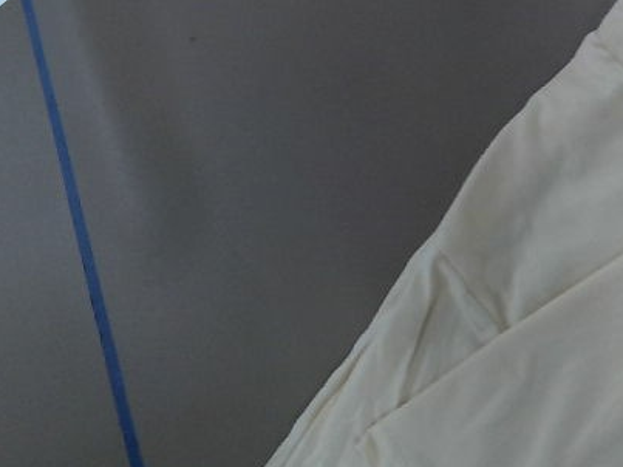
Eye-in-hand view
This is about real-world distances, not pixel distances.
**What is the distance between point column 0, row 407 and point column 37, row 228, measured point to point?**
120 mm

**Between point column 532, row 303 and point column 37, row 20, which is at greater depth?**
point column 37, row 20

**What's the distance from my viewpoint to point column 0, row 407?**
494 mm

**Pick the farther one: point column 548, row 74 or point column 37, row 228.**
point column 37, row 228

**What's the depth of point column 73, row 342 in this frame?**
465 mm

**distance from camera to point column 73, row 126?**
482 mm

